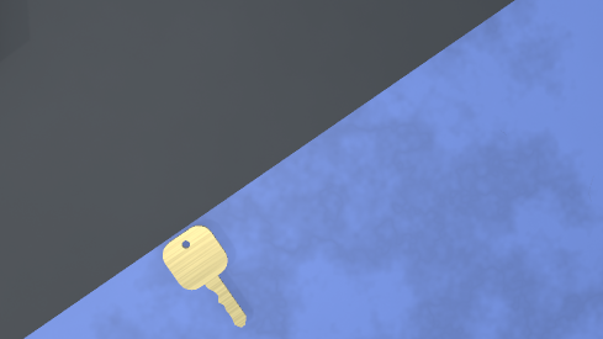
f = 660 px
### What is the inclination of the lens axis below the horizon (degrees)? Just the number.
82

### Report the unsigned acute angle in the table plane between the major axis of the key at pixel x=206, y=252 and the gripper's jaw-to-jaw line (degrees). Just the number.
56

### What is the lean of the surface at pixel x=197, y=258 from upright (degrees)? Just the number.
90

